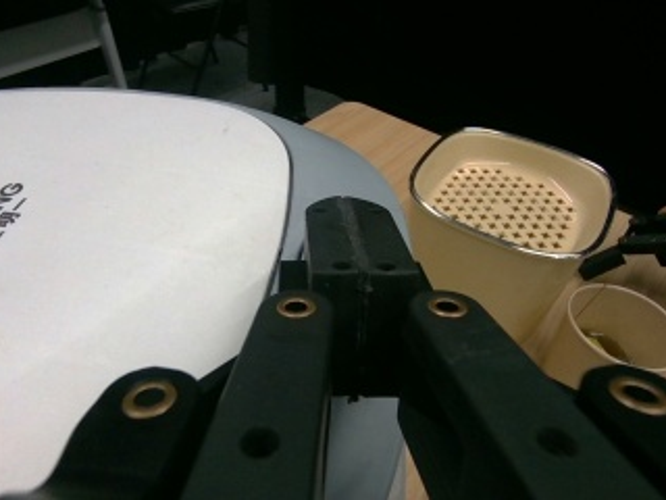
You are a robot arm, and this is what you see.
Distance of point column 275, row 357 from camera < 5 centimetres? No
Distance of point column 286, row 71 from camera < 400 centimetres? Yes
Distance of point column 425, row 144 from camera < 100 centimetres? Yes
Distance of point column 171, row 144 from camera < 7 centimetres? No
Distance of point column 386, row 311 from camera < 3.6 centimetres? No
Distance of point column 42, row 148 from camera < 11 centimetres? No
